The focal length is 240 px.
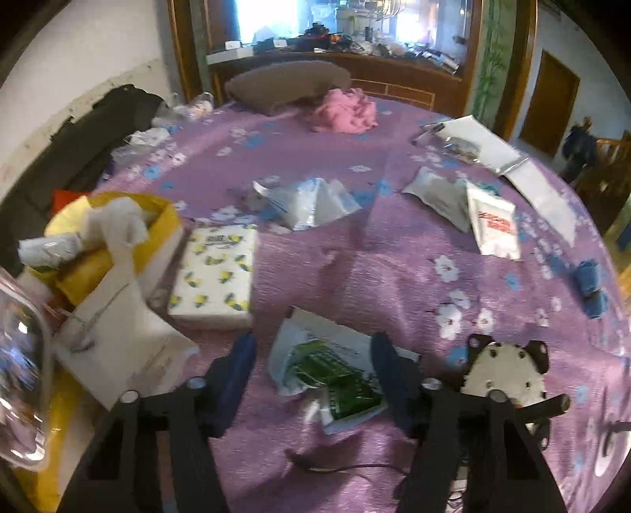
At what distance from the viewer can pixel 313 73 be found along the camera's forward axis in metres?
0.34

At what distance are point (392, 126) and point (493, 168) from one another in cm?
18.0

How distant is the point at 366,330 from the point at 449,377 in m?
0.06

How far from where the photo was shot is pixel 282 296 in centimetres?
16.2

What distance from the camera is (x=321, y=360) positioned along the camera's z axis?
11.4 cm

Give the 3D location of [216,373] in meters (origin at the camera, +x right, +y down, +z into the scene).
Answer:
(-0.036, 0.038, 0.081)

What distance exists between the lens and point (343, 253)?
0.588 ft

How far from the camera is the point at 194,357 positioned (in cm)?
13.6

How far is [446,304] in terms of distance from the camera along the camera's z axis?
155mm

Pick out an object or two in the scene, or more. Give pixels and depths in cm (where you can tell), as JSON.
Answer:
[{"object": "pink fluffy cloth", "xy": [343, 110], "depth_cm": 30.4}, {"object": "crumpled clear zip bag", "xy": [311, 203]}, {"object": "green-and-white printed packet", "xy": [335, 374], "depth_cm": 10.8}, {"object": "brown pillow", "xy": [287, 85], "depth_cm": 33.9}]

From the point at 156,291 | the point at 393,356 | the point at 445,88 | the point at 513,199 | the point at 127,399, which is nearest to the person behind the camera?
the point at 127,399

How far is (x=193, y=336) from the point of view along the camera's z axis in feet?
0.47

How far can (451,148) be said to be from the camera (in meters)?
0.29

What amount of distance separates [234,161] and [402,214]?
0.673 feet

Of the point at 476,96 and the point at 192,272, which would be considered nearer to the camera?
the point at 192,272

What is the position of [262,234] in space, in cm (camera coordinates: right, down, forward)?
(-4.0, -3.1, 19.4)

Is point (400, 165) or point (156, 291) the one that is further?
point (400, 165)

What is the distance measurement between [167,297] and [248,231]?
0.08 meters
